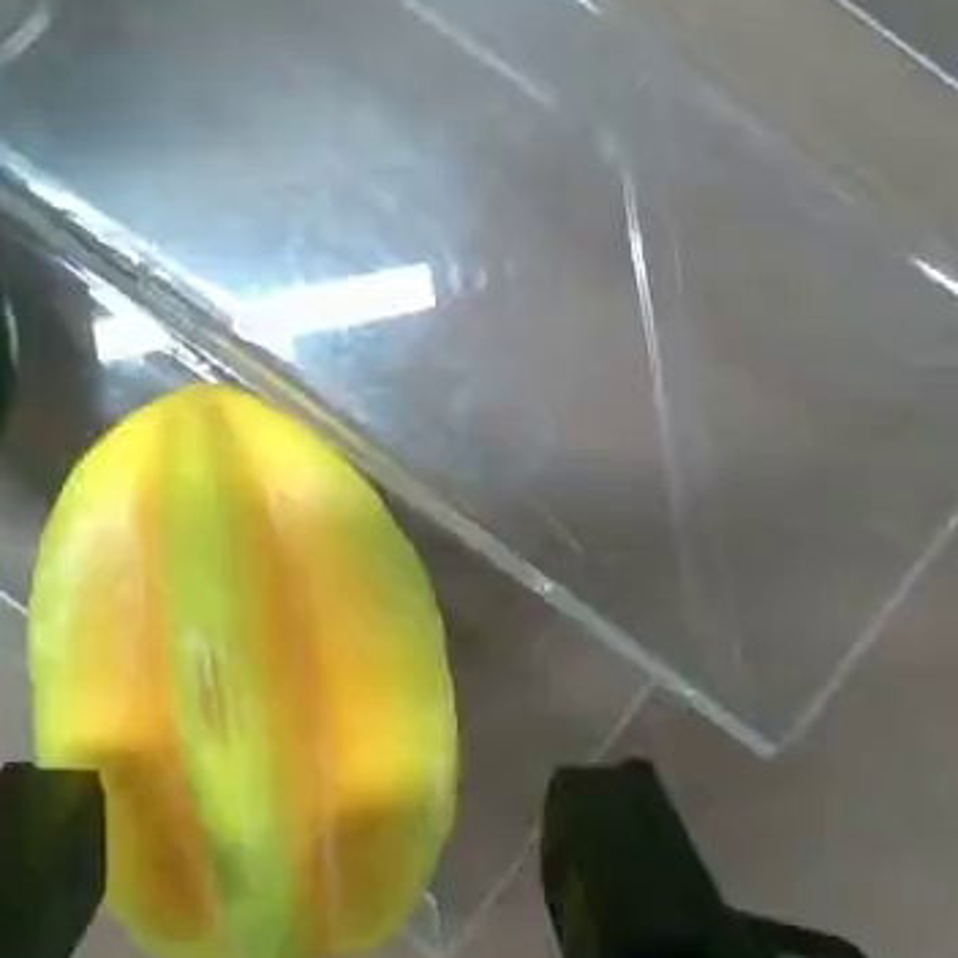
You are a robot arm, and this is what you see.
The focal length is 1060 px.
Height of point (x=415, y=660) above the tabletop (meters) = 0.08
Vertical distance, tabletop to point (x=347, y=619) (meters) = 0.08
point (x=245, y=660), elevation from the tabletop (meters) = 0.09
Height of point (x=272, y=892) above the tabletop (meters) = 0.09
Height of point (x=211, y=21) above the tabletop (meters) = 0.00
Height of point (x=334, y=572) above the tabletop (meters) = 0.08
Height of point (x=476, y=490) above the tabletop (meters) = 0.00
